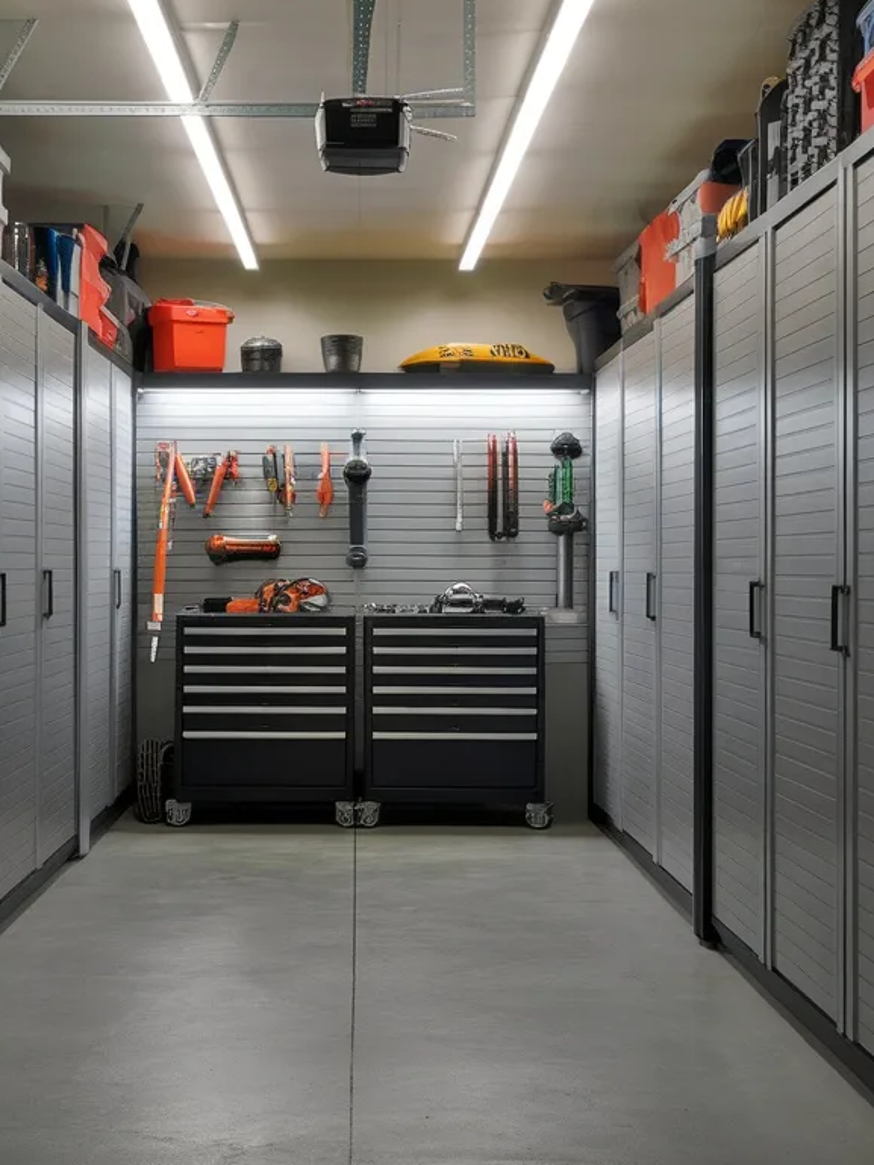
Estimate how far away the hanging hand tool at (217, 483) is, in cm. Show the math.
Edge pixels: (236, 453), (204, 516)
True size across the line of sight ≈ 38.4 cm
Size in pixels = √((236 − 204)² + (516 − 453)²) = 71 px
Focal length ≈ 1350 px
Distance from the camera = focal length × true size / size in pixels = 1350 × 38.4 / 71 = 730.1 cm
